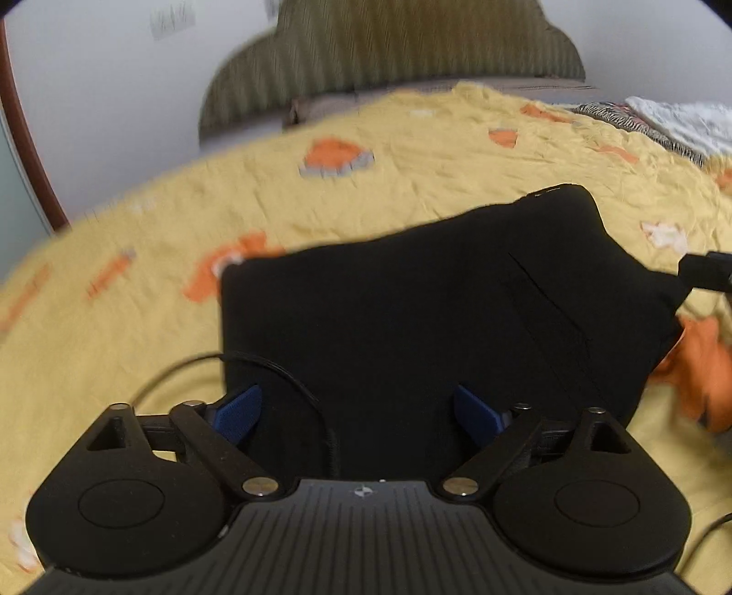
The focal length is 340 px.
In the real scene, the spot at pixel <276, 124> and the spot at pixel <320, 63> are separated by 30.4 cm, point to point.
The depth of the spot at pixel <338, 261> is 22.3 cm.
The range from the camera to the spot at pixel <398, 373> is 15.3 cm.
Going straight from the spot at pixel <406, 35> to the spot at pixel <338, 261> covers 140.2 cm.
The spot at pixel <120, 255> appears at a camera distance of 35.9 cm.
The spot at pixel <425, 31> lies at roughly 108.0 cm from the camera.
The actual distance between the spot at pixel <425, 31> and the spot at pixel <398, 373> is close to 153.7 cm.
